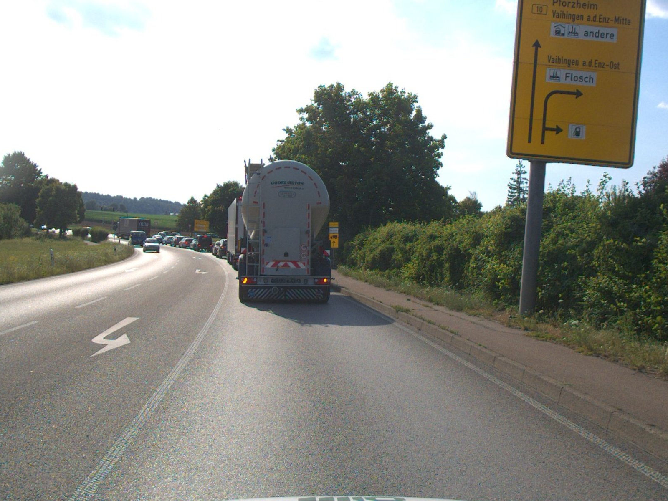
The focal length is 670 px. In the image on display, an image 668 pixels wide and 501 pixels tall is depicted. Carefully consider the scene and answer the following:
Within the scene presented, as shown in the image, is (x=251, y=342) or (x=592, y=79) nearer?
(x=251, y=342)

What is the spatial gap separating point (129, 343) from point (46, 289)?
12057 millimetres

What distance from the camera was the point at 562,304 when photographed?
11.2 metres

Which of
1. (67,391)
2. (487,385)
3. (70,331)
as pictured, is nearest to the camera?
(67,391)

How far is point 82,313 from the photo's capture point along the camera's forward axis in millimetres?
14162

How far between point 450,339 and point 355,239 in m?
28.9

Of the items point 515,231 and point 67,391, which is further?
point 515,231

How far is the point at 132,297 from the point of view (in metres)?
18.6

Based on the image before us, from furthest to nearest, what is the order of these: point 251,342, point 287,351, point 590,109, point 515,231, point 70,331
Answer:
point 515,231 → point 590,109 → point 70,331 → point 251,342 → point 287,351

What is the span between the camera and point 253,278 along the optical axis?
17855 mm

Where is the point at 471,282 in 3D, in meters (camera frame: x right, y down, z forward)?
(3.83, 0.85, 18.88)

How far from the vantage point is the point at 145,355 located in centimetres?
921

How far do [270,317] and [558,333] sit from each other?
612 centimetres

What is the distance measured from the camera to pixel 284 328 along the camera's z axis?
1254cm

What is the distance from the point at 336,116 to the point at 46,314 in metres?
35.8

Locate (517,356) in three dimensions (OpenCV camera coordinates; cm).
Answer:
(239, 132, 885)

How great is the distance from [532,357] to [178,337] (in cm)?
558

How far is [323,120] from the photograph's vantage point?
160 ft

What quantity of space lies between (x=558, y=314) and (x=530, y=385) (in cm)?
446

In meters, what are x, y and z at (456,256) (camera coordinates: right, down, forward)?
(3.66, 0.17, 20.17)

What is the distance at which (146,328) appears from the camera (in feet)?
39.7

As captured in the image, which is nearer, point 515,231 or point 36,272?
point 515,231

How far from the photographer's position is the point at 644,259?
34.1 ft
